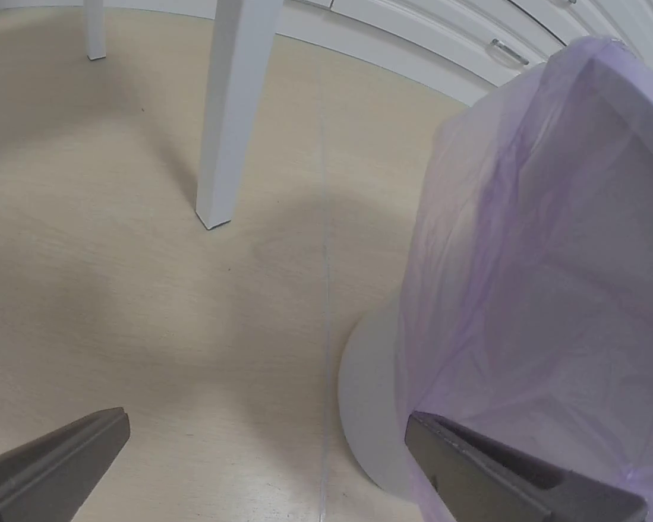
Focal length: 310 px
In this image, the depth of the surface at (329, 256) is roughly 30.3 centimetres.
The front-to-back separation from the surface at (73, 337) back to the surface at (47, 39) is 15.2 centimetres.
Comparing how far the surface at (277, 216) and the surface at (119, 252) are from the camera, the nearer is the surface at (119, 252).
